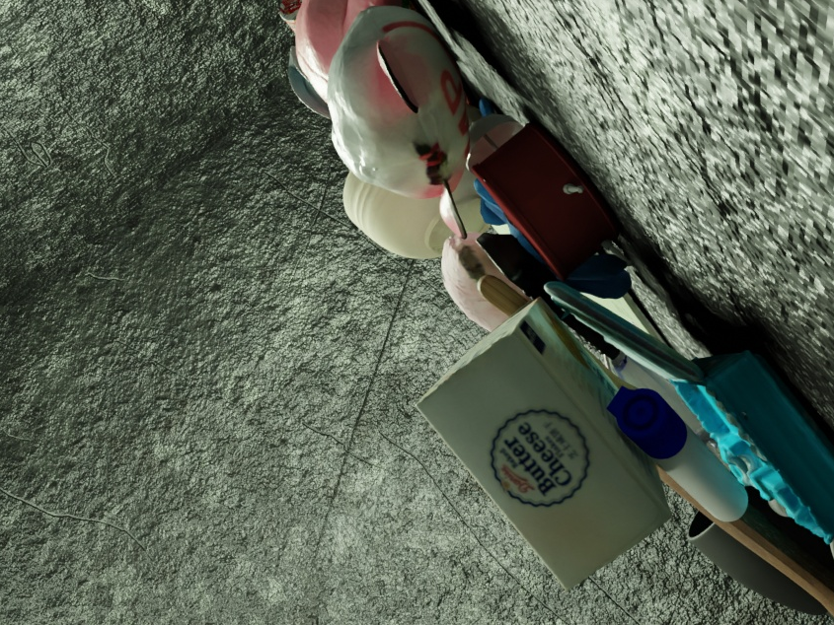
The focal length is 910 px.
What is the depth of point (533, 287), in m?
0.618
